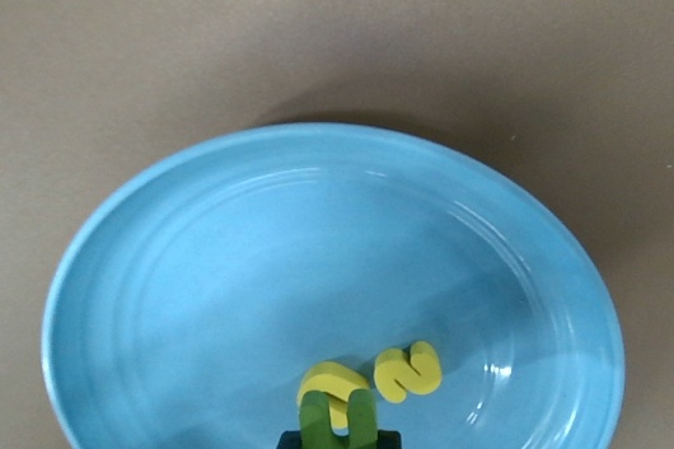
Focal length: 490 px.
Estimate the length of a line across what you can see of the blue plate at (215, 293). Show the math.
True size ≈ 17.9 cm
Edges: (45, 314), (617, 325)
Apparent size = √((617 - 45)² + (325 - 314)²) = 572 px
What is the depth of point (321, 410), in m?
0.144
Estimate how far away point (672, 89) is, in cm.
14.6
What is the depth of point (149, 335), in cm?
18.2
